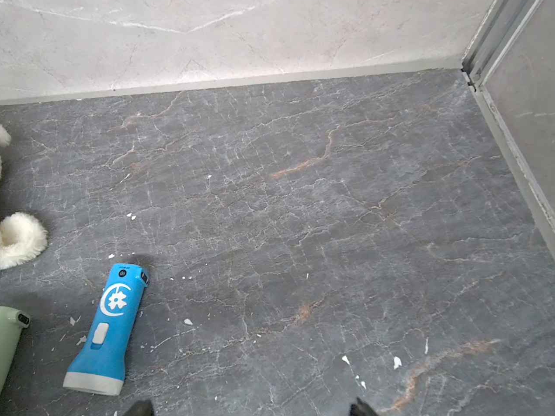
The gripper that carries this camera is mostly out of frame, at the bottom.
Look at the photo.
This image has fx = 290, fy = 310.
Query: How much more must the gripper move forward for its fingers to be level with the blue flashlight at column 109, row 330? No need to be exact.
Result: 6 in
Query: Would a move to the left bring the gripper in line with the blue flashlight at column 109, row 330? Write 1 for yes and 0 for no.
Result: 1
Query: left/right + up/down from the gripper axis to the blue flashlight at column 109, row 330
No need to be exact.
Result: 5 in left and 4 in down
